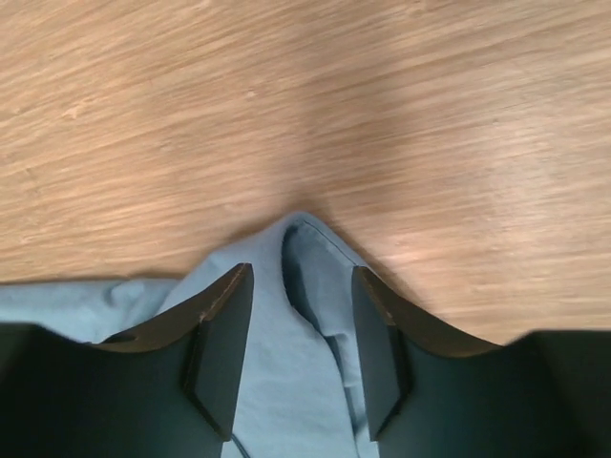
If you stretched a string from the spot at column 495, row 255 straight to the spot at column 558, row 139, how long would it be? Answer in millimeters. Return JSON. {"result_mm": 54}
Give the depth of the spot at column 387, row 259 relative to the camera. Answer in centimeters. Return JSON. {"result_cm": 18.2}
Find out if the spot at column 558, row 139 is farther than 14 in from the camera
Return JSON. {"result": false}
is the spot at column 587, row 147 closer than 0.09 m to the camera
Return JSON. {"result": false}
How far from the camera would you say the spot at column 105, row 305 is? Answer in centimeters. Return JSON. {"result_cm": 23.1}
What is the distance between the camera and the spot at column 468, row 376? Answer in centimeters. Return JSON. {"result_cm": 4.6}
